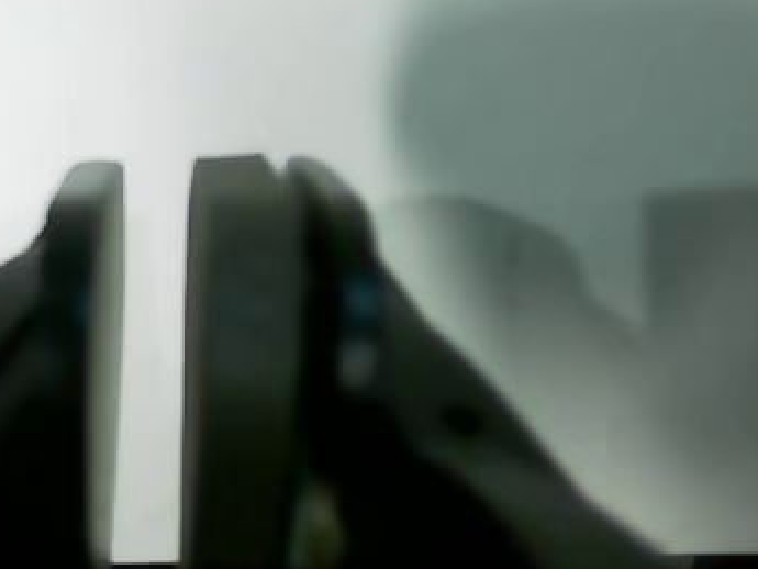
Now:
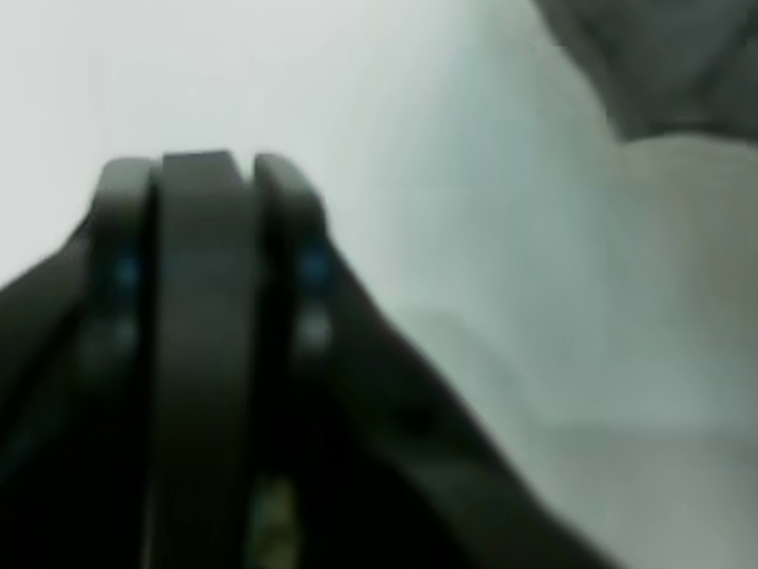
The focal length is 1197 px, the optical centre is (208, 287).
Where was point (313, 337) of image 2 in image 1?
on the gripper
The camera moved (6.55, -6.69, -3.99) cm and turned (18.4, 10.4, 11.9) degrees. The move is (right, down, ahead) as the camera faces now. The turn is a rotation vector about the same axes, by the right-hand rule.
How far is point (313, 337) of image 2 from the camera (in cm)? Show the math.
In image 1: it moves with the camera, so can't triangulate
Estimated depth ≈ 9.6 cm
